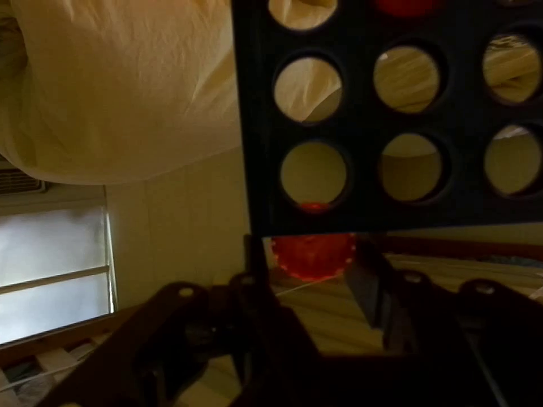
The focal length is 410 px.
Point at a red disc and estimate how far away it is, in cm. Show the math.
Position in the image: (313, 255)
Edge pixels: (276, 259), (353, 256)
Apparent size = √((353 − 276)² + (259 − 256)²) = 77 px
Real size ≈ 3.0 cm
Depth = focal length × real size / apparent size = 410 × 3.0 / 77 = 16.0 cm
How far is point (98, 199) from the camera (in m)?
1.299
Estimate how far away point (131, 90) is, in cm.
41.2
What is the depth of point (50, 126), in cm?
46.3
